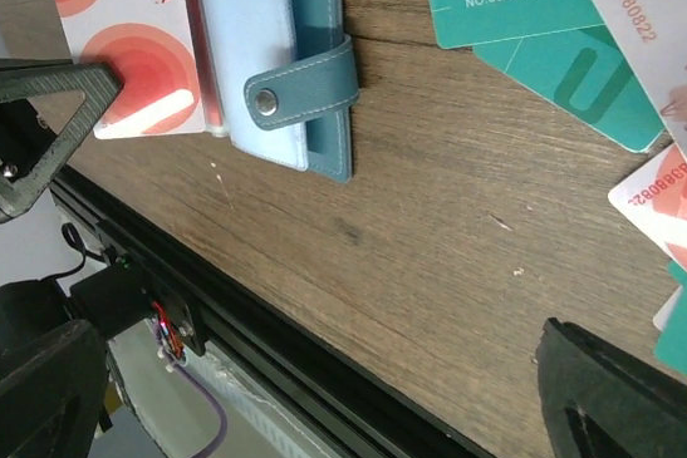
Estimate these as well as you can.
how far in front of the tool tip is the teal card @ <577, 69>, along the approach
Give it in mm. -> Looks like 56 mm.
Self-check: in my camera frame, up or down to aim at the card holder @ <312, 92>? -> Shift up.
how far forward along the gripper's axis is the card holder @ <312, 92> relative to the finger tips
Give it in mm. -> 100 mm along the approach axis.
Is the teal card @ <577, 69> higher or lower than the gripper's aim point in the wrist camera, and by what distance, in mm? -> 42 mm up in the wrist view.
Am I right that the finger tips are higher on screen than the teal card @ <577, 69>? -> No.
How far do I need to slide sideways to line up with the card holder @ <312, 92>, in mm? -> That's 4 mm to the left.
